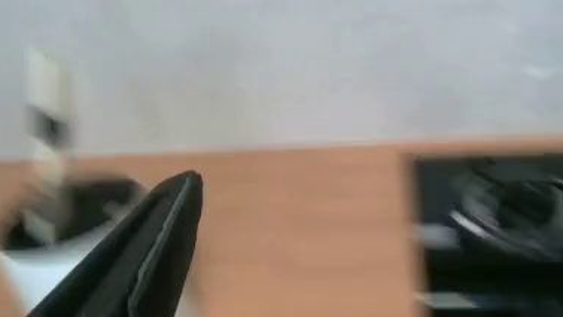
The spot at pixel <115, 85> is farther from the camera than the spot at pixel <538, 61> by 17 centimetres.
Depth-wise, of the spot at pixel <554, 165> and the spot at pixel <136, 63>, the nearer is the spot at pixel <554, 165>.
The camera sees the spot at pixel <61, 48> at a depth of 95 centimetres.
From the look of it, the spot at pixel <242, 9> is 85 centimetres from the camera.
